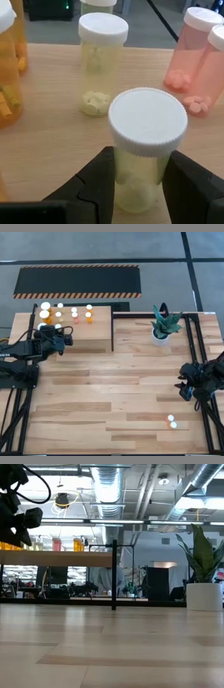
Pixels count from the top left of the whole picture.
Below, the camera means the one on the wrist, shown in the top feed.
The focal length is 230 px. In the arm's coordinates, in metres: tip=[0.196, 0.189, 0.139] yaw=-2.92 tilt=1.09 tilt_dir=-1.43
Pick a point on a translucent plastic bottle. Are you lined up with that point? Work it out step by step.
Translucent plastic bottle: pixel (144, 158)
Spot straight below the gripper: (136, 157)
Gap right in the image: about -0.004 m
Gap up in the image: about -0.019 m
Image right, in the arm's axes = (cos(yaw), sin(yaw)) = (cos(-2.92), sin(-2.92)) = (-0.976, -0.220)
Image up, in the arm's axes = (-sin(yaw), cos(yaw)) = (0.220, -0.976)
Move = gap right * image right + gap up * image up = -0.004 * (-0.976, -0.220) + (-0.019) * (0.220, -0.976) = (0.000, 0.019) m
Goal = tip + move = (0.196, 0.189) + (0.000, 0.019) = (0.196, 0.208) m
Length of the move = sqrt(0.000^2 + 0.019^2) = 0.019 m
Lined up (within 0.02 m)? 0.019 < 0.02, so yes
